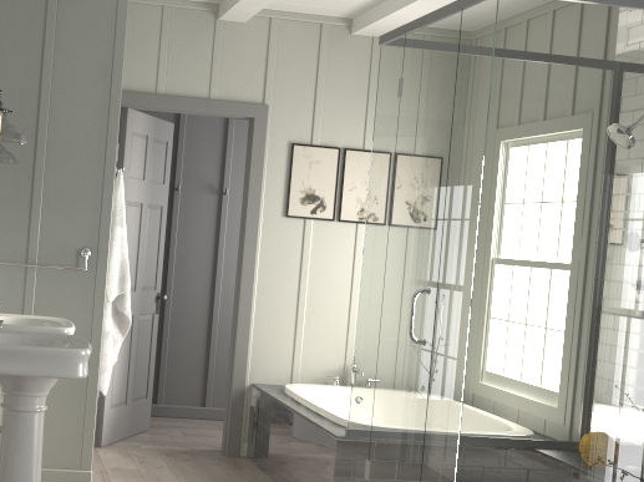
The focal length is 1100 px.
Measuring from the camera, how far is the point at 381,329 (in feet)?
16.4

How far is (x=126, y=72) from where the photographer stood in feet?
21.7

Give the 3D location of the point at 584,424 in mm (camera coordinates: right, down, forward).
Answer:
(961, 683, 4298)

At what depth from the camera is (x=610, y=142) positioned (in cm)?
430

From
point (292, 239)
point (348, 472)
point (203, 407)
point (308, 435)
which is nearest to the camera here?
point (348, 472)

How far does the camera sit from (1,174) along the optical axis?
5419mm

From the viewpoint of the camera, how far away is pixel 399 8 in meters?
6.25

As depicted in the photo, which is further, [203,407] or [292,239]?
[203,407]

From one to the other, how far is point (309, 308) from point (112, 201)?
1.82m

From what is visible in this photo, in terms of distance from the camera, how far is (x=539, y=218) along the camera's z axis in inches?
166

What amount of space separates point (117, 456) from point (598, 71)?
11.9ft

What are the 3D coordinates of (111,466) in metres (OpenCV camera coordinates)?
(-1.19, 1.29, 6.16)

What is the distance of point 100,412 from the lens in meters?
6.65

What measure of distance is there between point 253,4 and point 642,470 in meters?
3.31

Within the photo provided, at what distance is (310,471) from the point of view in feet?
18.4

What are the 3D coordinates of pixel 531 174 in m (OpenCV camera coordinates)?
(0.75, -0.24, 4.21)

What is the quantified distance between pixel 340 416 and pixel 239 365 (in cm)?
132

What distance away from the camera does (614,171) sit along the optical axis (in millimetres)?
4308

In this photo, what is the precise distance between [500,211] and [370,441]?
1.37m

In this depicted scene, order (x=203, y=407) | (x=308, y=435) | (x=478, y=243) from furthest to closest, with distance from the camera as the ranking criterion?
(x=203, y=407) > (x=308, y=435) > (x=478, y=243)

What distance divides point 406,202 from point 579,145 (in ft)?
2.73

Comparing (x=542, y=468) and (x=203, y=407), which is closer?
(x=542, y=468)

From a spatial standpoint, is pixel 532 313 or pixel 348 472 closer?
pixel 532 313
